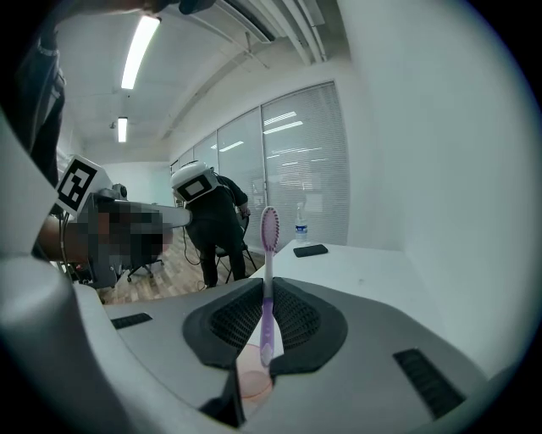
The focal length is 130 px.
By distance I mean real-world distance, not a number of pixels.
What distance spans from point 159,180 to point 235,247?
464.9 centimetres

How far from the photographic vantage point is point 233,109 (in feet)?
5.961

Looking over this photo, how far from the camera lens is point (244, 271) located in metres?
1.218

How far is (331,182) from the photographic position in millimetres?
1326

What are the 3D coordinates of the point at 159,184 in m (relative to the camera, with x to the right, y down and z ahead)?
(-3.904, -1.089, 3.622)

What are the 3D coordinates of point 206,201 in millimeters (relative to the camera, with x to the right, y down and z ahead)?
(-485, -105, 906)

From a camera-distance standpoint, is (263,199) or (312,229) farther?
(263,199)

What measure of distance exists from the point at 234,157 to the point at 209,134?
3.182 ft

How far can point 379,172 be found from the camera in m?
0.986

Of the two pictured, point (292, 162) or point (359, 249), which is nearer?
point (359, 249)

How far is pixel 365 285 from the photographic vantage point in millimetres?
316

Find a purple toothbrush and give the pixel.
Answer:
(268, 254)

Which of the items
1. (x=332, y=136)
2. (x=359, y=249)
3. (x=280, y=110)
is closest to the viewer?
(x=359, y=249)

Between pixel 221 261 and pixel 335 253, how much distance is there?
1.811m

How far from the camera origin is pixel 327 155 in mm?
1285

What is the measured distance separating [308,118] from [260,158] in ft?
2.771

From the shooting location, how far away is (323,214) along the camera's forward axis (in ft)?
4.768

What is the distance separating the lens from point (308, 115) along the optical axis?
127.3 centimetres
